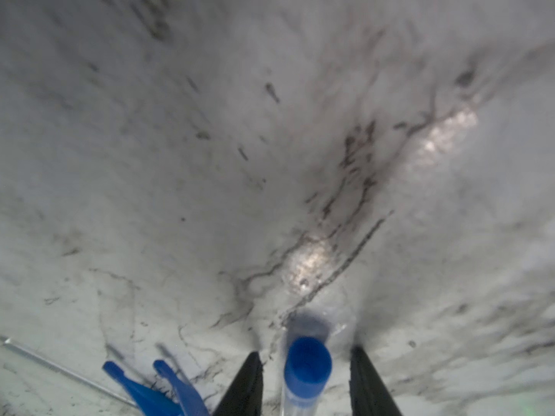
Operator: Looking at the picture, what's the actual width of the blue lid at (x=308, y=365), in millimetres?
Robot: ~15 millimetres
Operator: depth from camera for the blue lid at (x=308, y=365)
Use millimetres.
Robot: ~85 millimetres
